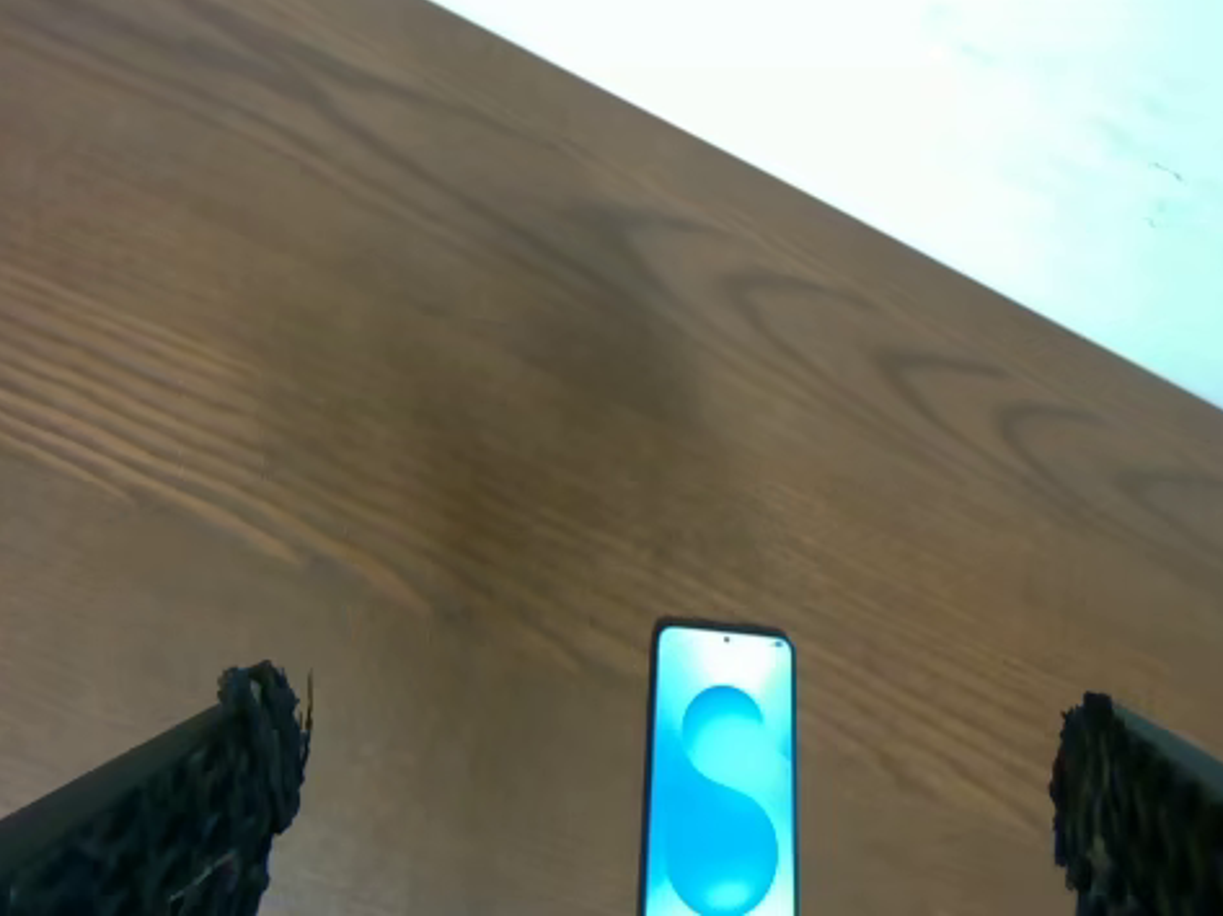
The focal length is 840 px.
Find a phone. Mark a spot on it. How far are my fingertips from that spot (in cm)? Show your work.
Where the fingertips would meet: at (670, 748), depth ≈ 9.5 cm
Phone: at (720, 756), depth ≈ 40.1 cm
Ahead = object depth - fingertip depth = 40.1 - 9.5 = 30.6 cm
Right of the fingertips ≈ 2.1 cm
Down from the fingertips ≈ 11.2 cm
Straight-line distance = sqrt(ahead^2 + right^2 + down^2) = sqrt(30.6^2 + 2.1^2 + 11.2^2) = 32.7 cm
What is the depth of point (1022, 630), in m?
0.501
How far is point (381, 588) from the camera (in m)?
0.384
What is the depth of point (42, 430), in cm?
36.0
